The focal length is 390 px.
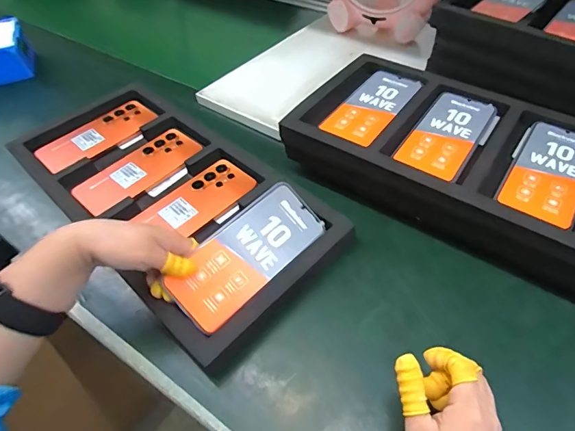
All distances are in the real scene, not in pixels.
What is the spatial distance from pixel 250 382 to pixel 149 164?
0.35 meters

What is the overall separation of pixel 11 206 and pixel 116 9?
1.06 meters

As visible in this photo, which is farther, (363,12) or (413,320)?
(363,12)

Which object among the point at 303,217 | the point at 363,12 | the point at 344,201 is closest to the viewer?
the point at 303,217

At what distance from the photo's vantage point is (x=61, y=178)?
56.0cm

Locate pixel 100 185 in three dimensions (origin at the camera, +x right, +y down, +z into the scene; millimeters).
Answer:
(-254, -42, 560)

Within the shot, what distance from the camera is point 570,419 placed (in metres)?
0.33

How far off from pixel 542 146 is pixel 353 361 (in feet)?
1.12

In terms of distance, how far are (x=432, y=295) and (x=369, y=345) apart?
3.50 inches

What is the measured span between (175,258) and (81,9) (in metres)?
1.33

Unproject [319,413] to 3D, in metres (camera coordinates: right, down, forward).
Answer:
(0.030, 0.182, 0.355)

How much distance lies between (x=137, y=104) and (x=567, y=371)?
0.69 metres

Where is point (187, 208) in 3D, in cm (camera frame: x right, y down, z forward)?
(-12.7, -0.9, 51.5)

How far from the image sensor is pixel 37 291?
0.35 meters

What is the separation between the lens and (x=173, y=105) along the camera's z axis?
680 millimetres

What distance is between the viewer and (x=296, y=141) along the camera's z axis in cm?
50.4

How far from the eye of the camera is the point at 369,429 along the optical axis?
1.103ft

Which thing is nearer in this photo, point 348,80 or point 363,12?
point 348,80

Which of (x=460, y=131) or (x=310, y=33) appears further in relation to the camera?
(x=310, y=33)

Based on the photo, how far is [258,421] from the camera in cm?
36.0

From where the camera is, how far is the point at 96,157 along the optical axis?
60.1cm

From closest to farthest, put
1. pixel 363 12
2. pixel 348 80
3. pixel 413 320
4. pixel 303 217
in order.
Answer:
pixel 413 320
pixel 303 217
pixel 348 80
pixel 363 12

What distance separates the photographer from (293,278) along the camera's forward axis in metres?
0.41
